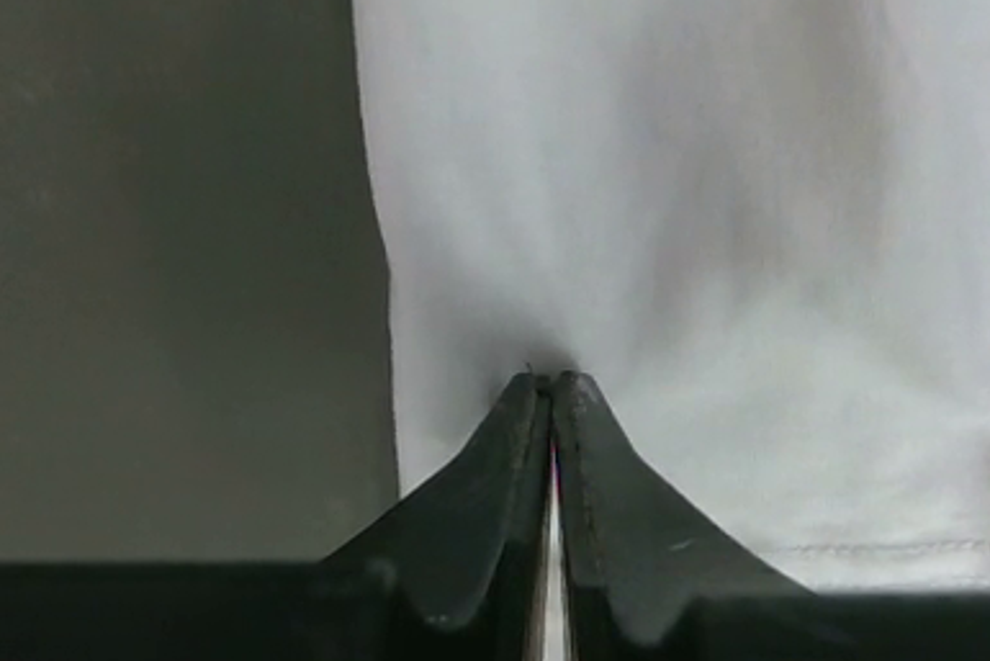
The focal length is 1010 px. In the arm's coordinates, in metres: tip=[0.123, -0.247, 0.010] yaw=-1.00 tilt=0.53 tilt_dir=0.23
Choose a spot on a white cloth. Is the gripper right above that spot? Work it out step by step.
White cloth: at (857, 24)
Going straight down, the gripper lands at: (549, 398)
Offset right in the image ≈ 0.037 m
Offset up in the image ≈ 0.054 m
Image right, in the arm's axes = (cos(yaw), sin(yaw)) = (cos(-1.00), sin(-1.00)) = (0.540, -0.841)
Image up, in the arm's axes = (-sin(yaw), cos(yaw)) = (0.841, 0.540)
Move = offset right × image right + offset up × image up = 0.037 × (0.540, -0.841) + 0.054 × (0.841, 0.540) = (0.065, -0.002) m
New position = tip + move = (0.123, -0.247) + (0.065, -0.002) = (0.188, -0.249) m
Length of the move = √(0.065² + (-0.002)²) = 0.065 m
Lined up (within 0.02 m)? 0.065 ≥ 0.02, so no
